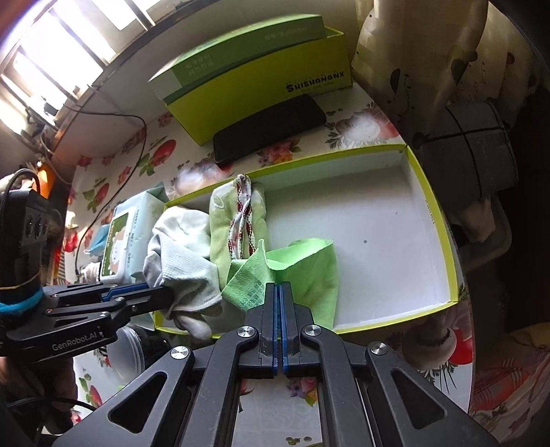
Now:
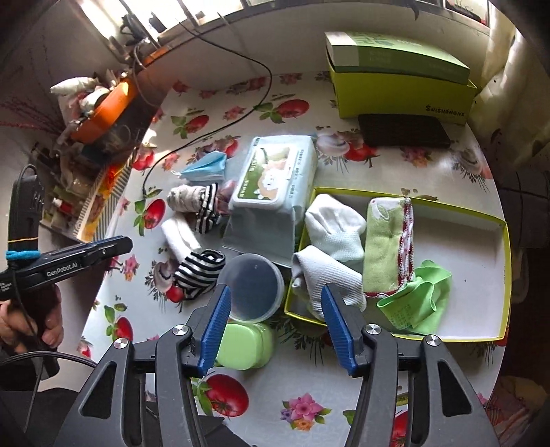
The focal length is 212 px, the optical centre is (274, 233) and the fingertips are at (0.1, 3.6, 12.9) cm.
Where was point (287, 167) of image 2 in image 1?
[125, 235]
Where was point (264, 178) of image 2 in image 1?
[112, 253]
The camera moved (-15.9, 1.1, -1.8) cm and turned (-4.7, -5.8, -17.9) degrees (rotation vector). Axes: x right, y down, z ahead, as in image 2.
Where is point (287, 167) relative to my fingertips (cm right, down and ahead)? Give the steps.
Match in image 1: (125, 235)
Lens distortion: too large to triangulate
Depth by eye ≈ 23.6 cm
Right of the camera ≈ 1.5 cm
Down from the camera ≈ -7.6 cm
Offset = (right, down, depth) - fingertips = (1.5, -7.6, 23.6) - (0.1, 3.6, 12.9) = (1.4, -11.2, 10.7) cm
Between the fingers? no
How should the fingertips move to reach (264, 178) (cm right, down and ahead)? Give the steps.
Match in image 1: (112, 253)
Lens distortion: too large to triangulate
Depth by eye ≈ 23.6 cm
Right of the camera ≈ -1.2 cm
Down from the camera ≈ -6.3 cm
Offset = (right, down, depth) - fingertips = (-1.2, -6.3, 23.6) - (0.1, 3.6, 12.9) = (-1.3, -9.9, 10.7) cm
Between the fingers? no
